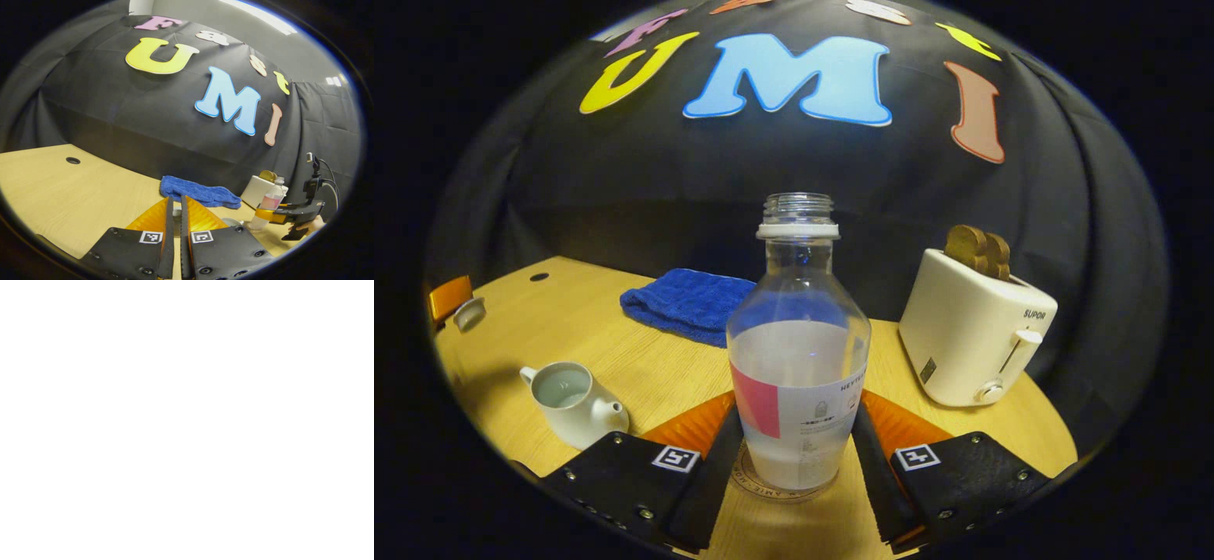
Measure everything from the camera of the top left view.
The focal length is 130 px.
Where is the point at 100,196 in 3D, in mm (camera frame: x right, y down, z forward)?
(-213, 161, 226)

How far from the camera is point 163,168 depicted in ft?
1.76

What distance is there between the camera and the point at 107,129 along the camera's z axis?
1.520 ft

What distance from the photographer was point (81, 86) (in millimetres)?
395

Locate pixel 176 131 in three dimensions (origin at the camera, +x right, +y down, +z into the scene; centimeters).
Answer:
(-4.5, -4.4, 53.9)

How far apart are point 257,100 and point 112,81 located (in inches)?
31.62

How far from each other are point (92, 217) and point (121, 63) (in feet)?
2.27

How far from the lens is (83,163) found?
0.34 meters

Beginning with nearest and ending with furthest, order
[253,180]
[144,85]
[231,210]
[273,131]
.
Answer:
[231,210], [144,85], [253,180], [273,131]

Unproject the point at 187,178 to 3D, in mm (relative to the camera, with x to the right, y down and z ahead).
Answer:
(5, 207, 562)

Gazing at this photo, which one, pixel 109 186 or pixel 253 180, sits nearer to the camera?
pixel 109 186

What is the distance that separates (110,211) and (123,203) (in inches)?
2.36

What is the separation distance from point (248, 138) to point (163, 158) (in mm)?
465

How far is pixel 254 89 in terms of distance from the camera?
651 mm

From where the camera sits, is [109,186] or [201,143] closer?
[109,186]

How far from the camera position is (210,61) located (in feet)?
1.94

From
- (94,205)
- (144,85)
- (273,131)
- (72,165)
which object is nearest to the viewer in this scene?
(94,205)

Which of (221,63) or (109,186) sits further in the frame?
(221,63)

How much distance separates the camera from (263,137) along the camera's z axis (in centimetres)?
66.2

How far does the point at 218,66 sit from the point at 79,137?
2.831ft

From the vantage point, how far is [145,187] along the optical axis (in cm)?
40.3

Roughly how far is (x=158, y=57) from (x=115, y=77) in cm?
24.1

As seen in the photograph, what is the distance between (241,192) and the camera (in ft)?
2.09
